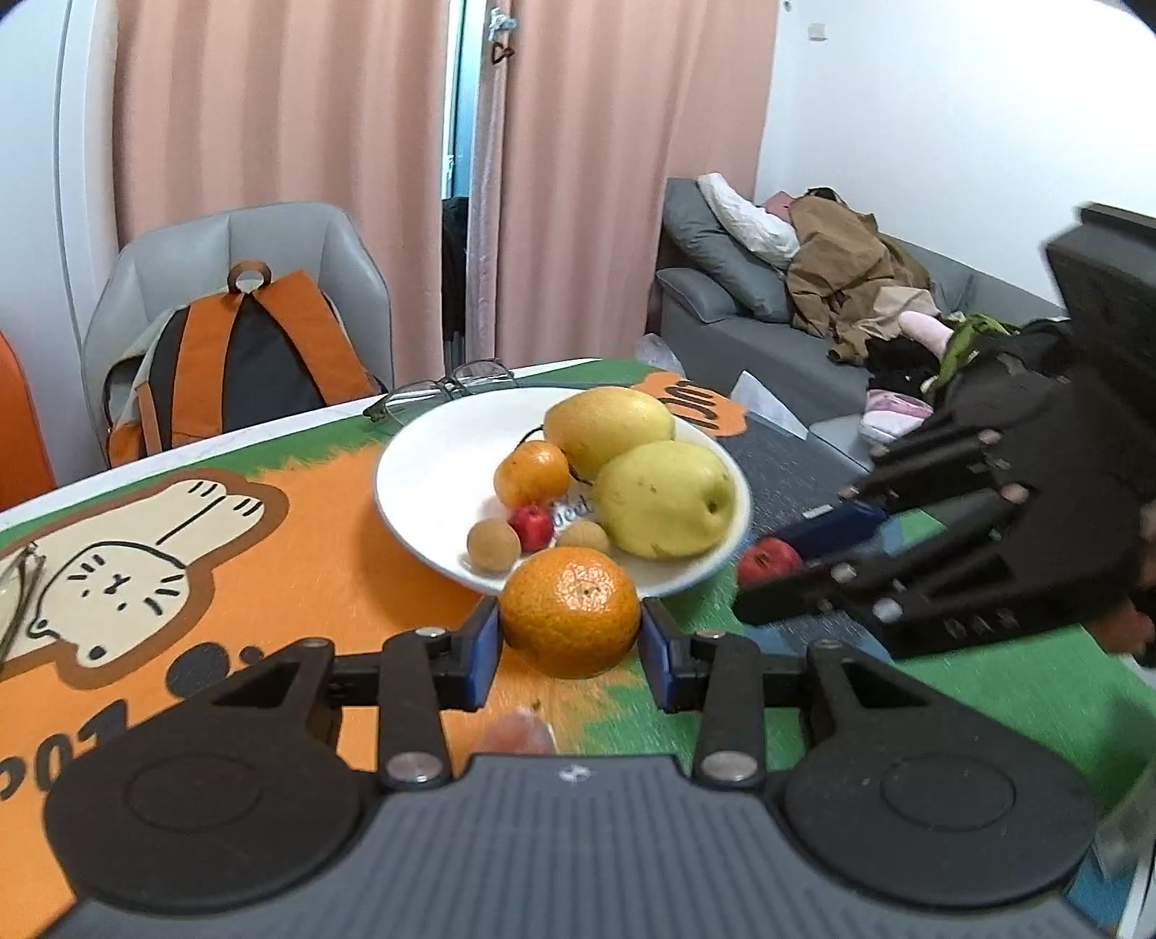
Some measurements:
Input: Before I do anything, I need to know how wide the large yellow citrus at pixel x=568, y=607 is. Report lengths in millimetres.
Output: Looks like 37 mm.
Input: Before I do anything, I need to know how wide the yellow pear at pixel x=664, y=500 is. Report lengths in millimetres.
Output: Looks like 69 mm.
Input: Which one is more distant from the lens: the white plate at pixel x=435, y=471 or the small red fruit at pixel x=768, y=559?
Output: It would be the white plate.
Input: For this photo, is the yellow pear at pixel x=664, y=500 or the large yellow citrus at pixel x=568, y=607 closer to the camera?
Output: Closer: the large yellow citrus
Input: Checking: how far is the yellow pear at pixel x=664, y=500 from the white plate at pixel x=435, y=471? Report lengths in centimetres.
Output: Roughly 13.7 cm in a straight line.
